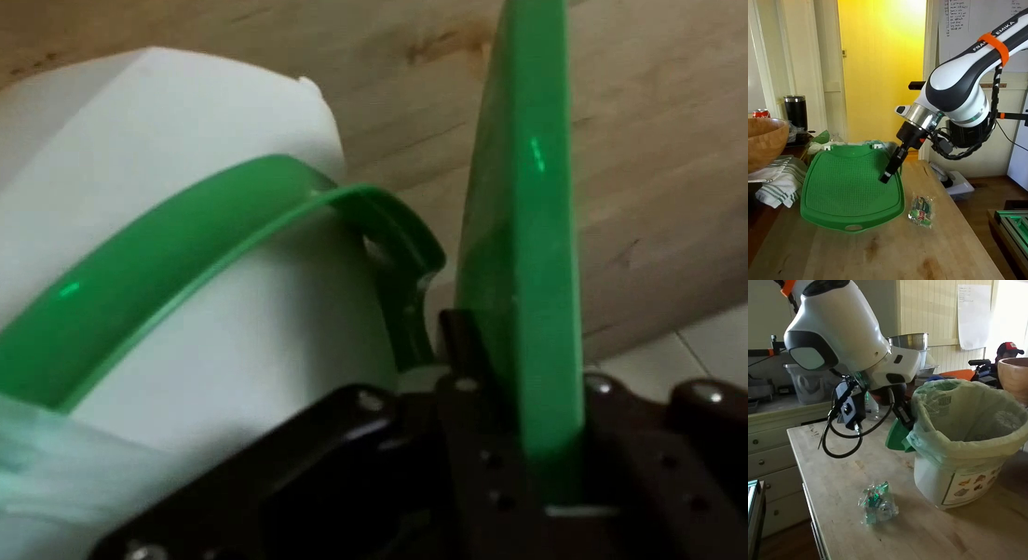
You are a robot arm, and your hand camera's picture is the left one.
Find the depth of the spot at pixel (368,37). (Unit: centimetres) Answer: roughly 27.8 centimeters
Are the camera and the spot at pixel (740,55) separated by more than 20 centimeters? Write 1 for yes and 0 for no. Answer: 1
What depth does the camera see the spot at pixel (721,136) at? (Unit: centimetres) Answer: roughly 40.7 centimeters
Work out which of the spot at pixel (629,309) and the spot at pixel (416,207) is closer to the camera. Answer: the spot at pixel (416,207)
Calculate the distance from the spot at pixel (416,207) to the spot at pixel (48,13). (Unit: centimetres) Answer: roughly 19.6 centimeters
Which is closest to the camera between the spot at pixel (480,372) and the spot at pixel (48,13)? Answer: the spot at pixel (480,372)
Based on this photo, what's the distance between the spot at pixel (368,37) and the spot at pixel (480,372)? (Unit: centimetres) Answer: roughly 18.6 centimeters
